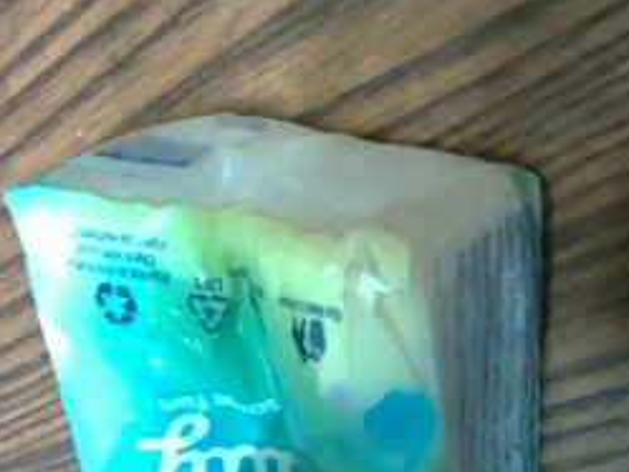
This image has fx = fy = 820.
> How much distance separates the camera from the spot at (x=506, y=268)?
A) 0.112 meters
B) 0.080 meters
B) 0.080 meters
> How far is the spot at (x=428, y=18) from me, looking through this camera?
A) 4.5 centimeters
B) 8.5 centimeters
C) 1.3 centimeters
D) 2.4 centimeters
B) 8.5 centimeters
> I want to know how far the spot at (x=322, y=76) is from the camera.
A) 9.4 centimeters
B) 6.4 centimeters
A) 9.4 centimeters
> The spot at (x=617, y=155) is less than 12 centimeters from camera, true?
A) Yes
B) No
A) Yes
